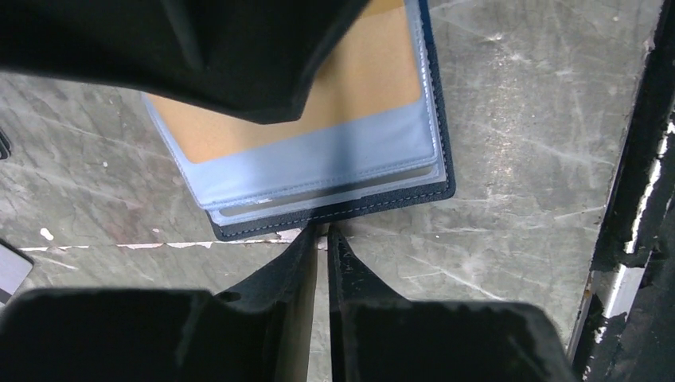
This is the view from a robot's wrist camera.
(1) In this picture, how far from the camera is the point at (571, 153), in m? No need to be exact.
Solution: 0.12
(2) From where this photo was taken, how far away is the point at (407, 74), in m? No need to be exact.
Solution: 0.11
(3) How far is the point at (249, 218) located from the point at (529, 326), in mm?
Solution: 122
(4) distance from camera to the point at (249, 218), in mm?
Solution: 141
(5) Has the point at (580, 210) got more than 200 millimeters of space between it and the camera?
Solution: No.
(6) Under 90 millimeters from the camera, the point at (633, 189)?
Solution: No.
